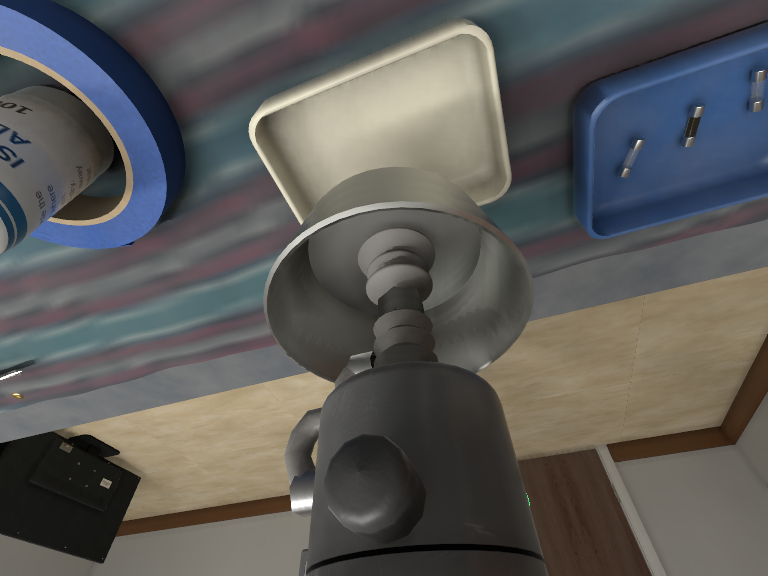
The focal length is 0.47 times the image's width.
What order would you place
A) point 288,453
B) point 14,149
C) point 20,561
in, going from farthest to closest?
1. point 20,561
2. point 14,149
3. point 288,453

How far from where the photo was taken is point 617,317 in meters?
1.47

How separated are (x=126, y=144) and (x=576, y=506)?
2512 mm

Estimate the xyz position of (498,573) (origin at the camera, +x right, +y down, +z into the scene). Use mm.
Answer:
(15, 38, 50)

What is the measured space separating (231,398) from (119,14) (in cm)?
185.6

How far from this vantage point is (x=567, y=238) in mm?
242

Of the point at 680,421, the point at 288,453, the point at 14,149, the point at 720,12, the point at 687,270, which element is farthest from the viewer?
the point at 680,421

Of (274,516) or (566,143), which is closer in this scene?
(566,143)

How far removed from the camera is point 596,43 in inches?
6.71

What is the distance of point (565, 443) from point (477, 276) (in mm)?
2442

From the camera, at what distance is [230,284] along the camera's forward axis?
0.26 meters

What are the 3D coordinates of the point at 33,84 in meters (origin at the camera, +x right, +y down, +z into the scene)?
(-0.165, -0.096, 0.178)

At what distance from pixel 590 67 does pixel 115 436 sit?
2550 millimetres

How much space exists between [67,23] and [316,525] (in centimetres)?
20.5

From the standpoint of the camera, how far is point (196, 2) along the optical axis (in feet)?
0.52

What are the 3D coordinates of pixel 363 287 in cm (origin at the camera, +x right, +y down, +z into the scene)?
(-0.7, 0.0, 13.3)

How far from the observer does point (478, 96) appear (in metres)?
0.18

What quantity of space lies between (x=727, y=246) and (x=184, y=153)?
1.111ft

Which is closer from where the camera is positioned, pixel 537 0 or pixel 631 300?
pixel 537 0

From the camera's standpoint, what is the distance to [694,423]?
203.6 centimetres

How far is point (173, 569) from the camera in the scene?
8.221 ft

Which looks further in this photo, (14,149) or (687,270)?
(687,270)

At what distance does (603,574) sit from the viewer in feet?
5.93
